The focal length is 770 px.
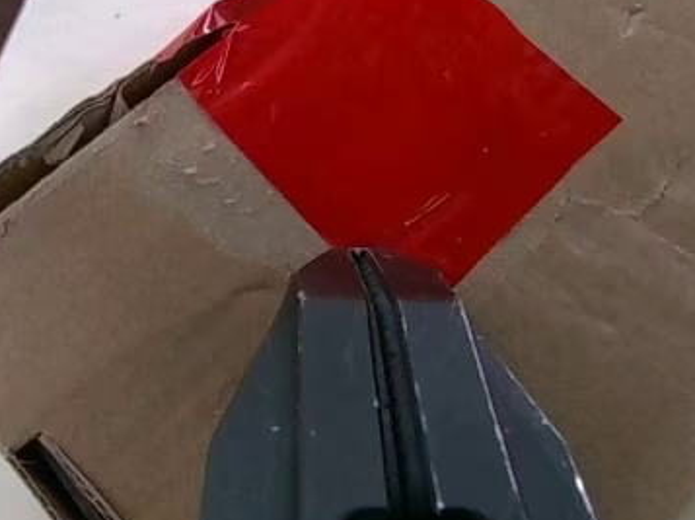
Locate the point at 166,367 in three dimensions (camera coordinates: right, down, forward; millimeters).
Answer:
(-23, 14, 99)

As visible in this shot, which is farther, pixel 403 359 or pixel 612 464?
pixel 612 464

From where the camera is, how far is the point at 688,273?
10.6cm

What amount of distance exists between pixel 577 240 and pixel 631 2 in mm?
42

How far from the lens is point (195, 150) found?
0.363ft

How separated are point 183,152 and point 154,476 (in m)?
0.04

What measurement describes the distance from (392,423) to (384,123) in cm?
5.9

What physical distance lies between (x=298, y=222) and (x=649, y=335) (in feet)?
0.16

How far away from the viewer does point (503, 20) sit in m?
0.12

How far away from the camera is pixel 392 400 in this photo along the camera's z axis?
67mm

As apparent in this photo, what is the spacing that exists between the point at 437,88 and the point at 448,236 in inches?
0.92

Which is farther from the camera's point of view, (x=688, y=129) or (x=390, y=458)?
(x=688, y=129)

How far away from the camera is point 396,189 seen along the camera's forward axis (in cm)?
10.9

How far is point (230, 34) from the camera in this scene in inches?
4.62

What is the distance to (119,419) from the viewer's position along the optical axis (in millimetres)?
96

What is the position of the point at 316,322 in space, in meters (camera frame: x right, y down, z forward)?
(-0.003, 0.006, 0.075)

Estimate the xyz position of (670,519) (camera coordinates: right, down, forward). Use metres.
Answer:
(0.038, 0.031, 0.095)

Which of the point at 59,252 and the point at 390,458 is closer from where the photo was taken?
the point at 390,458

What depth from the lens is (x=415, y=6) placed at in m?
0.12

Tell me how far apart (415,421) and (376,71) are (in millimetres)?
66

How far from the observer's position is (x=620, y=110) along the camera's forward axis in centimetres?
11.5
